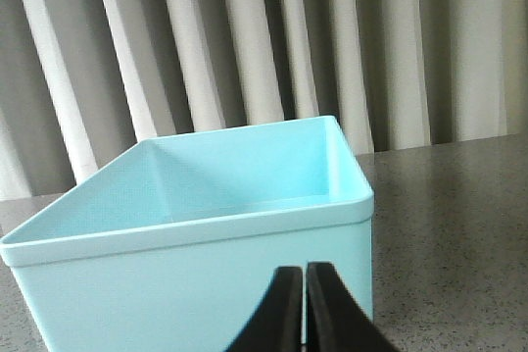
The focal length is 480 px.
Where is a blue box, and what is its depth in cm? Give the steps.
Location: (196, 244)
Endpoints: (11, 269), (371, 222)
Apparent size = √((371 - 11)² + (269 - 222)²) = 363 px
Real size ≈ 22.2 cm
Depth = focal length × real size / apparent size = 480 × 22.2 / 363 = 29.4 cm
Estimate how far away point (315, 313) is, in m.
0.09
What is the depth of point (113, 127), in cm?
78.0
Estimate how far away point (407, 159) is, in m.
0.73
